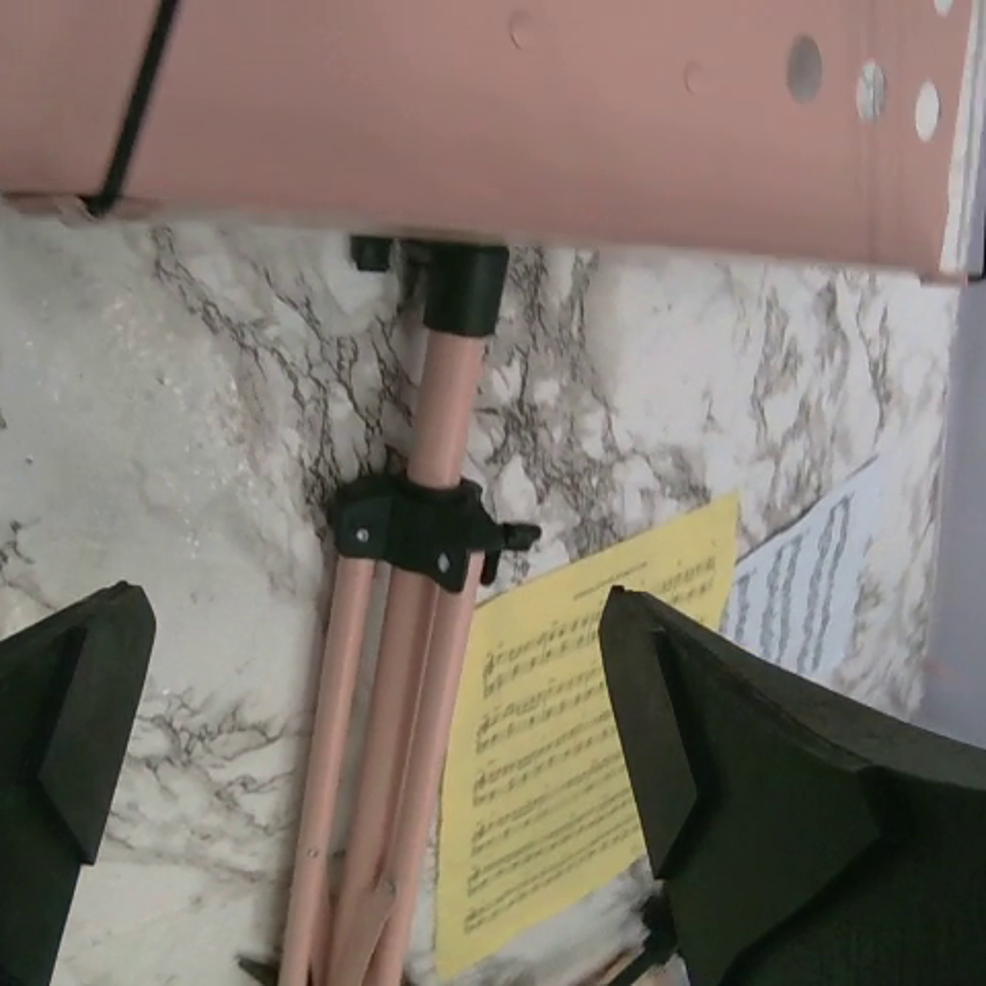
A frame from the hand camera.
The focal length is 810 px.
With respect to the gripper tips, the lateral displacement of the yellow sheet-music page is 83mm right.
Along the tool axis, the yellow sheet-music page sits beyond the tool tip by 87mm.
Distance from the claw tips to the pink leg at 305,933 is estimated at 289mm.
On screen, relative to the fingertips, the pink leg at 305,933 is lower.
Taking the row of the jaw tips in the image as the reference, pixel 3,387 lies above it.
